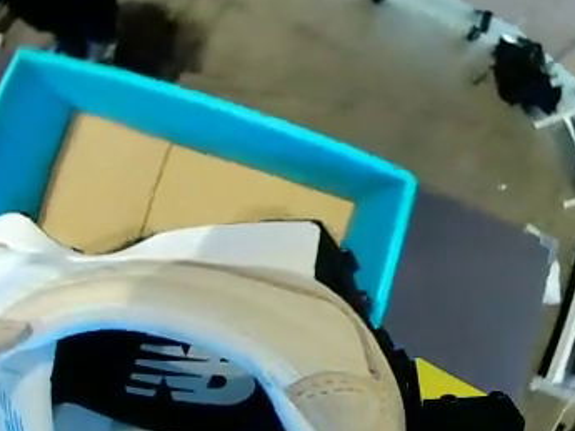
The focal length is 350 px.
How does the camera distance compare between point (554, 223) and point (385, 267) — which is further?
point (554, 223)

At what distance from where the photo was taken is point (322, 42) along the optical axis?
1.223 metres

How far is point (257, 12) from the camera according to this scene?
120.7 cm

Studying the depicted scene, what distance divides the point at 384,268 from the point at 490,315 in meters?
0.266

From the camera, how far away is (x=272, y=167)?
339mm

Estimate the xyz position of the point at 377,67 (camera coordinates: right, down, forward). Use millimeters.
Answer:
(317, -577, 1239)

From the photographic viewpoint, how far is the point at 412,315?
382mm

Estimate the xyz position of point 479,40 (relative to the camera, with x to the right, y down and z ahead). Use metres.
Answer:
(0.830, -0.846, 1.314)

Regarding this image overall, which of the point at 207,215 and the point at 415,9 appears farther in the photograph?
the point at 415,9

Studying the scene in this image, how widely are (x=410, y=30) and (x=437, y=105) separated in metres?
0.360

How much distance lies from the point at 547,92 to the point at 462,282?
139.9 centimetres

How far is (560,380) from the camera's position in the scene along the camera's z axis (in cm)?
106.6

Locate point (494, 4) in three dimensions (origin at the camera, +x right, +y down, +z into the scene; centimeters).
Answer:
(82.4, -96.9, 114.6)

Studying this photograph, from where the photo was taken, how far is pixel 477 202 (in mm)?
1244

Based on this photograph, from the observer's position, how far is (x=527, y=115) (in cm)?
131.9

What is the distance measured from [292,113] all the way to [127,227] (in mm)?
928

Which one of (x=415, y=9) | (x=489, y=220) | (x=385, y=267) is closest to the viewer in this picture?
(x=385, y=267)

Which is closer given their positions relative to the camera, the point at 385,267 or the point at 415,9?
the point at 385,267

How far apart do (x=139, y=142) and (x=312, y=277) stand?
1.047 feet

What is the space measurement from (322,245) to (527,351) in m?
0.461

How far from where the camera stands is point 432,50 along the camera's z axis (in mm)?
1277

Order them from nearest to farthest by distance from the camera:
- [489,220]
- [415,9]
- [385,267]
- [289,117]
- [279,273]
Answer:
[279,273], [385,267], [489,220], [289,117], [415,9]

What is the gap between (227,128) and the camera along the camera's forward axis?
0.270 meters
